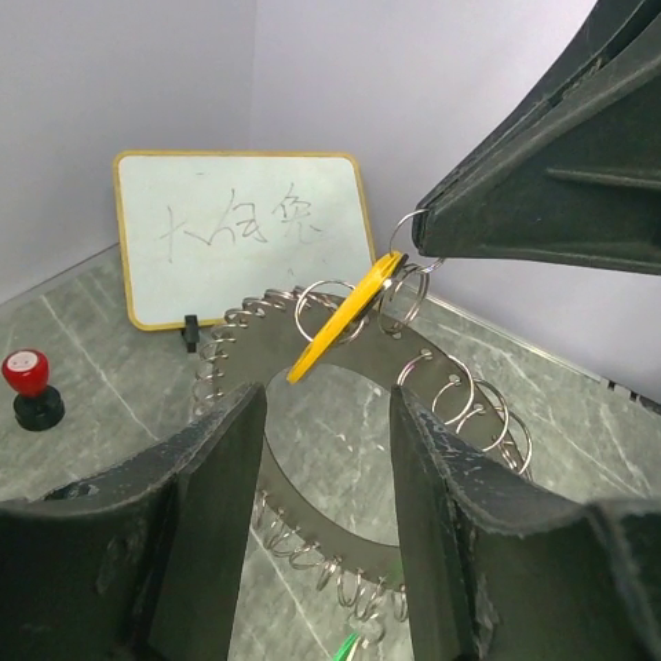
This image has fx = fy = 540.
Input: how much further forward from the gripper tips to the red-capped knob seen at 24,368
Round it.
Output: approx. 19 centimetres
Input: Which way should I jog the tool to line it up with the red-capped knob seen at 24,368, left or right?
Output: left
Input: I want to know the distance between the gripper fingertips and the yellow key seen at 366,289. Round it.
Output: approx. 3 centimetres
